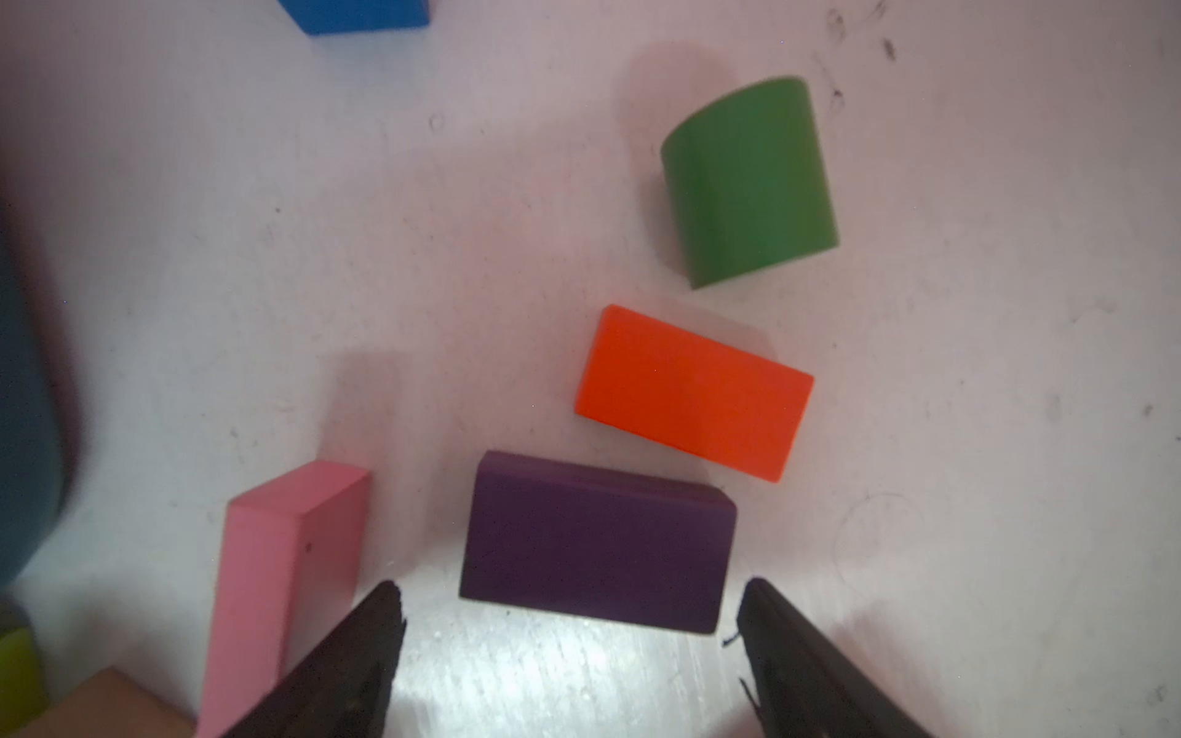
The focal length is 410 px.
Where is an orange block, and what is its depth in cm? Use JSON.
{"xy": [692, 389], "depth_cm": 9.6}
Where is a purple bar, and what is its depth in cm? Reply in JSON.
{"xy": [594, 542], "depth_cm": 9.8}
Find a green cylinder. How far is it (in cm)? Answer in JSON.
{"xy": [748, 178], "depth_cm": 7.8}
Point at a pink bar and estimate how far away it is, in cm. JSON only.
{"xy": [281, 574], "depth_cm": 7.9}
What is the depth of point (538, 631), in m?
0.112
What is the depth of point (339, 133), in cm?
10.2
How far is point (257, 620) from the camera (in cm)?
8.0
